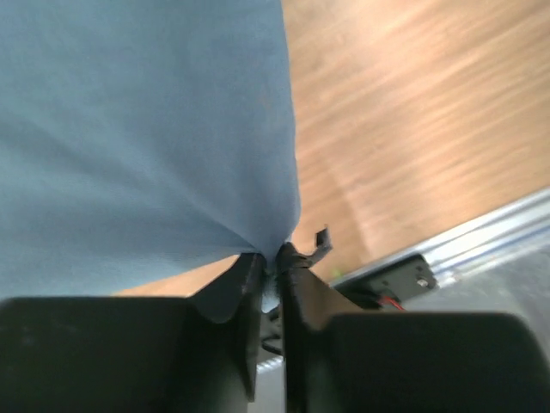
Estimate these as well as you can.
For the spot at (155, 201) versus the spot at (240, 40), closer to the camera is the spot at (240, 40).
Seen from the camera, the spot at (334, 237) lies at a depth of 342 millimeters.
The z-distance from the camera to the spot at (380, 242) is 353 millimeters.
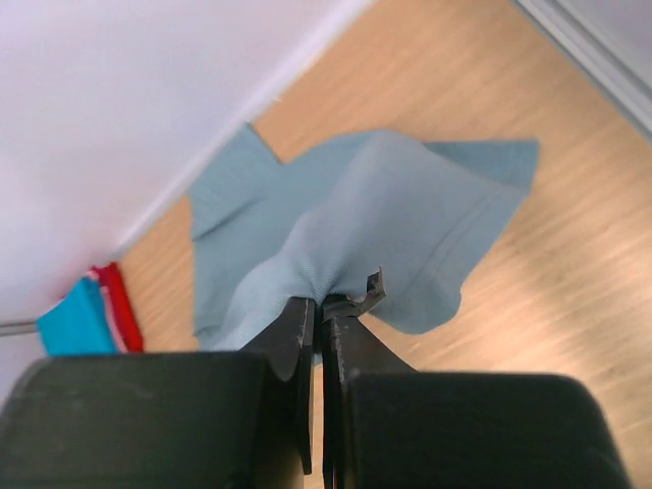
For the spot at (129, 305) versus the spot at (633, 148), closer to the camera is the spot at (633, 148).
Seen from the camera, the spot at (214, 260) lies at a depth of 720 millimeters.
The z-distance from the camera to the spot at (223, 222) is 716 millimeters.
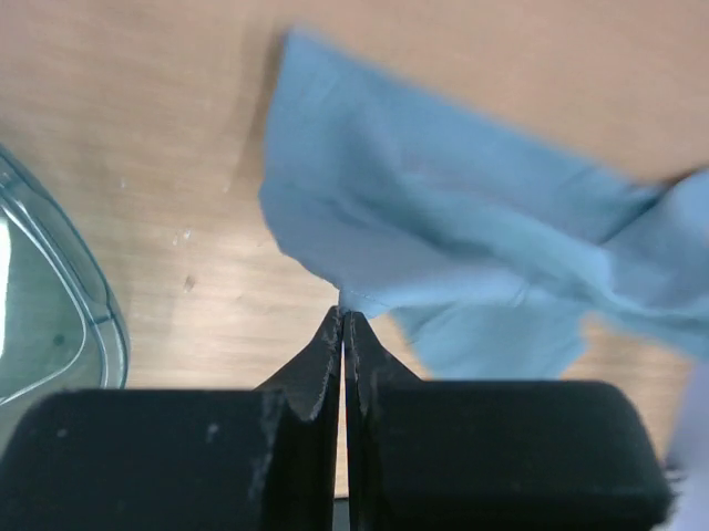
Seen from the camera, the spot at (629, 224) lies at a depth of 572 millimeters.
The z-distance from the camera to the spot at (202, 145) is 374 millimeters.
